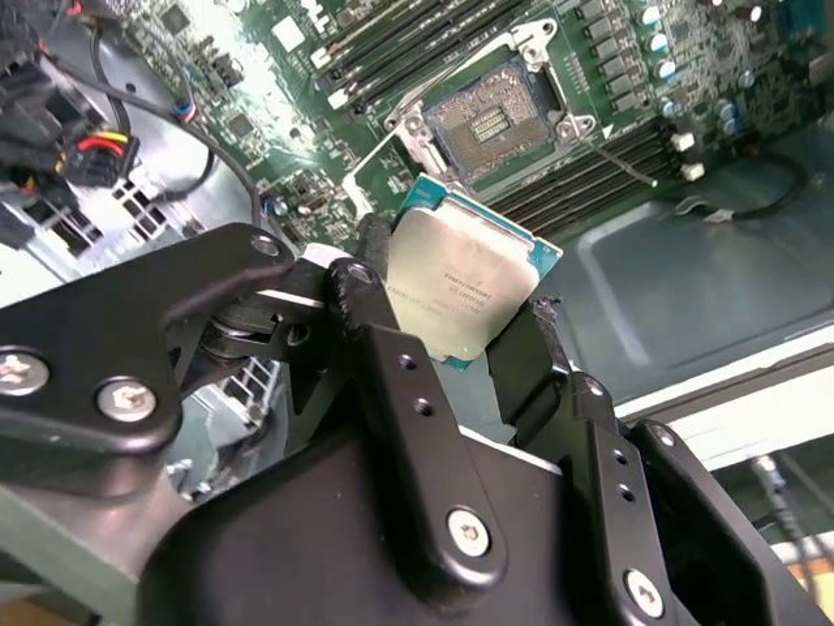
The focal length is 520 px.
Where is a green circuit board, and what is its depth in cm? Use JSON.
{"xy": [482, 94], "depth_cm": 27.8}
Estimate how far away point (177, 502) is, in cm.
6.3
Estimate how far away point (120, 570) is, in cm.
5.4
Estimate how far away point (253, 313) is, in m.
0.101
